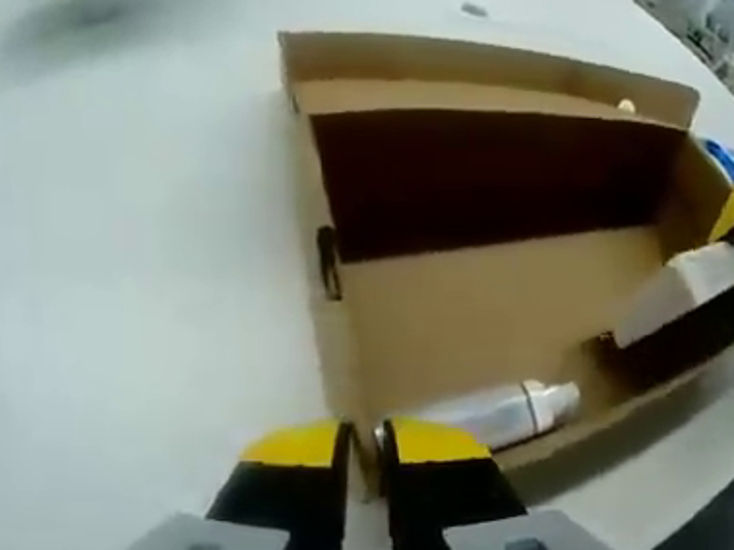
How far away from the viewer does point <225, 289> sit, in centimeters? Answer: 21.7 centimeters
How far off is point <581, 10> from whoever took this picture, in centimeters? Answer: 57.6 centimeters
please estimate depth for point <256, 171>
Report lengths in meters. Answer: 0.262 meters
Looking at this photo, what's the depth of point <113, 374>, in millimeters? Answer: 182 millimeters
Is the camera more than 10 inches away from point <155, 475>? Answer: no
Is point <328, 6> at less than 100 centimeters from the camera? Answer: yes
